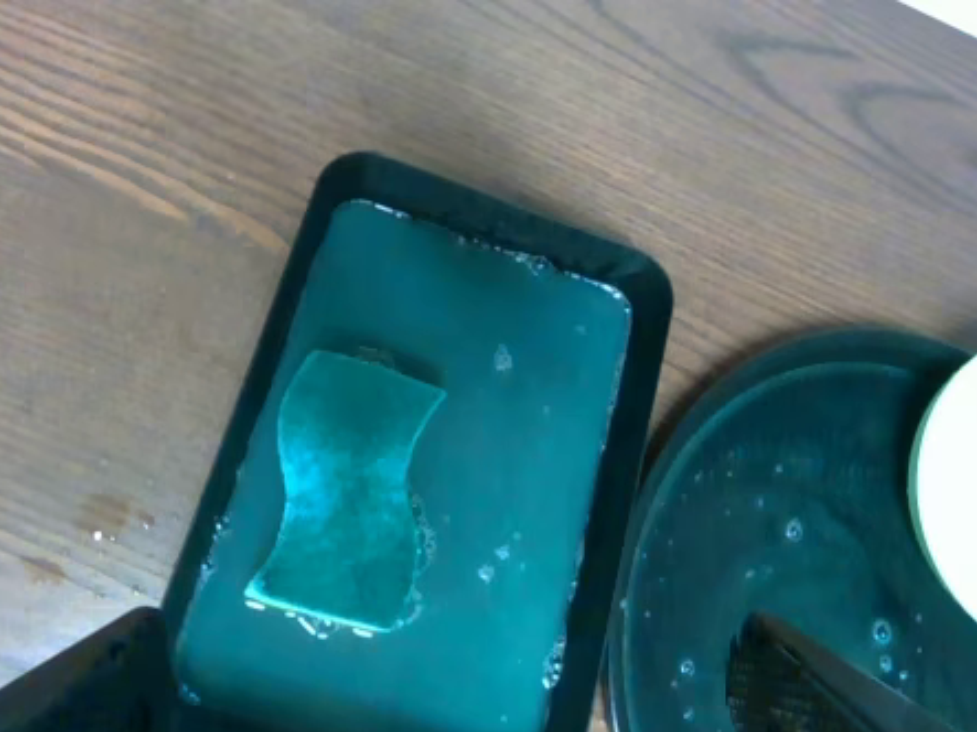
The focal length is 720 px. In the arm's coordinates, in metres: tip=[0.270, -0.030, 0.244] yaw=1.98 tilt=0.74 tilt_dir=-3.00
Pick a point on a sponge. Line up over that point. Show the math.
Sponge: pixel (349, 486)
Spot straight below the gripper: (327, 601)
Error right in the picture ≈ 0.007 m
Error up in the picture ≈ 0.051 m
Picture right, in the arm's axes = (cos(yaw), sin(yaw)) = (cos(1.98), sin(1.98)) = (-0.398, 0.917)
Picture up, in the arm's axes = (-sin(yaw), cos(yaw)) = (-0.917, -0.398)
Move = error right × picture right + error up × picture up = 0.007 × (-0.398, 0.917) + 0.051 × (-0.917, -0.398) = (-0.050, -0.014) m
Target = tip + move = (0.270, -0.030) + (-0.050, -0.014) = (0.220, -0.044) m
Distance to move = √((-0.050)² + (-0.014)²) = 0.052 m
Lined up before moving (within 0.02 m)? 0.052 ≥ 0.02, so no
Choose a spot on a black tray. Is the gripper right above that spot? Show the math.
Black tray: pixel (779, 576)
Spot straight below the gripper: (327, 601)
Error right in the picture ≈ 0.239 m
Error up in the picture ≈ 0.013 m
Picture right, in the arm's axes = (cos(yaw), sin(yaw)) = (cos(1.98), sin(1.98)) = (-0.398, 0.917)
Picture up, in the arm's axes = (-sin(yaw), cos(yaw)) = (-0.917, -0.398)
Move = error right × picture right + error up × picture up = 0.239 × (-0.398, 0.917) + 0.013 × (-0.917, -0.398) = (-0.107, 0.214) m
Target = tip + move = (0.270, -0.030) + (-0.107, 0.214) = (0.163, 0.184) m
Distance to move = √((-0.107)² + 0.214²) = 0.239 m
Lined up (within 0.02 m)? 0.239 ≥ 0.02, so no
